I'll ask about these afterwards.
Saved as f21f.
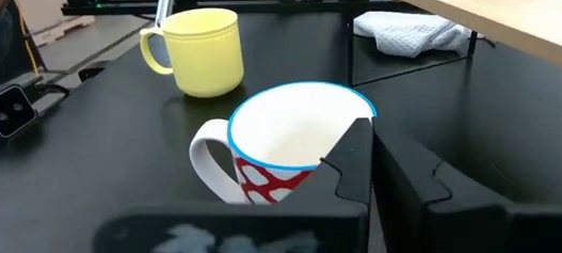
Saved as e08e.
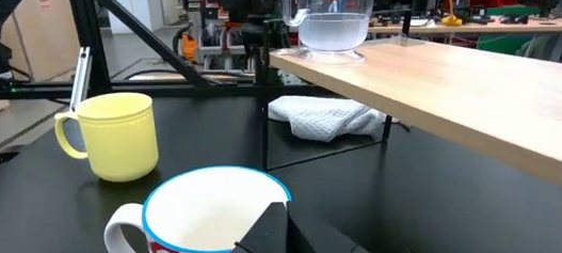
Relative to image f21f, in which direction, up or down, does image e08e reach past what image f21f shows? up
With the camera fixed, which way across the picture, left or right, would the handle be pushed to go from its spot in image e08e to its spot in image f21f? right
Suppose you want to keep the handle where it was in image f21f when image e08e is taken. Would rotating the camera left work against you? no
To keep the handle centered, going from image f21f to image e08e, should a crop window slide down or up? down
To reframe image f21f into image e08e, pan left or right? right
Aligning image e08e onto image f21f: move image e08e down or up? up
